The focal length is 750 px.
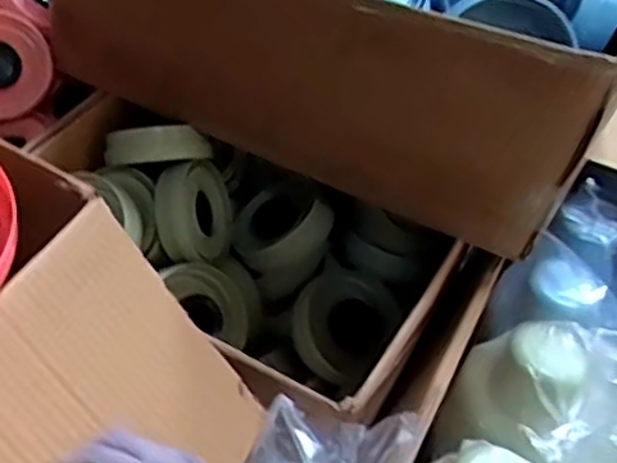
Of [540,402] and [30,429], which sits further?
[540,402]

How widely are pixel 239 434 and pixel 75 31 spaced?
0.53 meters

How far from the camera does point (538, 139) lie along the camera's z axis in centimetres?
68.9

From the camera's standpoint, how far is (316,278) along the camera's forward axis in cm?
93.2

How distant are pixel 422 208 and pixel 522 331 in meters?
0.16

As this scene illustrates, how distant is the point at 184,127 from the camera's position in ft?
2.87

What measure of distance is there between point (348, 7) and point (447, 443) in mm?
452

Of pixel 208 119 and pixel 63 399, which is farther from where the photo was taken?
pixel 208 119

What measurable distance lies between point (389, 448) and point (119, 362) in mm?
222

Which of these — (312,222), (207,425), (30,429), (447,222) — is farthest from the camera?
(312,222)

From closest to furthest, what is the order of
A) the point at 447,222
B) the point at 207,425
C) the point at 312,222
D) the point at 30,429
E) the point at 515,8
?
the point at 30,429
the point at 207,425
the point at 515,8
the point at 447,222
the point at 312,222

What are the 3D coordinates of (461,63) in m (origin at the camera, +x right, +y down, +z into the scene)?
(0.128, -0.144, 0.654)

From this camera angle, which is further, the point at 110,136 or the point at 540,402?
the point at 110,136

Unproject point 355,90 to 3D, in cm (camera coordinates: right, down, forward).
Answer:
(4.4, -13.6, 72.2)

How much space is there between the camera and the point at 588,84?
24.56 inches

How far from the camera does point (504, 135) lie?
2.297 feet

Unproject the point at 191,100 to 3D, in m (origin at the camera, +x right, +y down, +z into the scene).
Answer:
(-0.137, -0.152, 0.855)

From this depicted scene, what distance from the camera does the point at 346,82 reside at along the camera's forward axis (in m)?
0.72

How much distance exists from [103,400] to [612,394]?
0.47 meters

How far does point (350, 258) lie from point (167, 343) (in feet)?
1.44

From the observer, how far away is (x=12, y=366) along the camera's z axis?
0.48 m

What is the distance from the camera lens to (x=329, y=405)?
25.53 inches

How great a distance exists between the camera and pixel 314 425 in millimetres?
623
